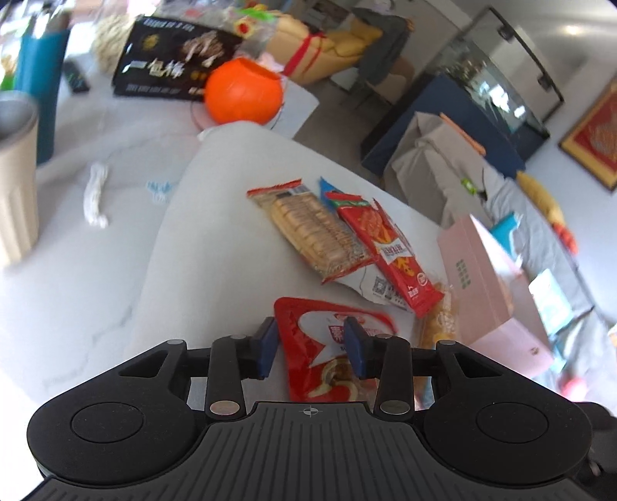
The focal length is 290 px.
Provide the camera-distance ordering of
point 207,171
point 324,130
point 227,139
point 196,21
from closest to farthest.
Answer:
point 207,171, point 227,139, point 196,21, point 324,130

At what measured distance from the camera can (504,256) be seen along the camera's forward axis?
41.7 cm

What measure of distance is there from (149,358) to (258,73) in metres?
0.559

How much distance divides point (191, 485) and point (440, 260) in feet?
1.333

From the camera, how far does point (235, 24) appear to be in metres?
0.434

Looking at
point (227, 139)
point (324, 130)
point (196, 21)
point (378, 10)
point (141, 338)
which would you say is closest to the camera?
point (141, 338)

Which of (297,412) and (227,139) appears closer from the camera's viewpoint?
(297,412)

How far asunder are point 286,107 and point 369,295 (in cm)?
72.0

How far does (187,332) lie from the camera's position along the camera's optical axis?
143mm

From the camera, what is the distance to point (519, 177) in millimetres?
1411

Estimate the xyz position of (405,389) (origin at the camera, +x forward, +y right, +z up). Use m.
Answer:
(0.067, 0.025, -0.036)

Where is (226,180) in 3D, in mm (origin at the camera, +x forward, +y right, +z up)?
(235, -71, 64)

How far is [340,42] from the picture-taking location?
4.820ft

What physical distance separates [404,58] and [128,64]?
296.3 cm

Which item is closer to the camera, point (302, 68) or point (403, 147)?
point (302, 68)

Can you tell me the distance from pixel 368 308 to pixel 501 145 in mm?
2026

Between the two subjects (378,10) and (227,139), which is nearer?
(227,139)

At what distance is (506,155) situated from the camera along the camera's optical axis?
5.254ft

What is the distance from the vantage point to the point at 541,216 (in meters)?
1.210

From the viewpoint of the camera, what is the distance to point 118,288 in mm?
233

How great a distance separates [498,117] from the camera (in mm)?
1605

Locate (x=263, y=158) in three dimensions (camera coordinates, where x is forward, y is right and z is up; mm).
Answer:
(287, -47, 99)

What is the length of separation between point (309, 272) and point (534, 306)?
16.72 inches
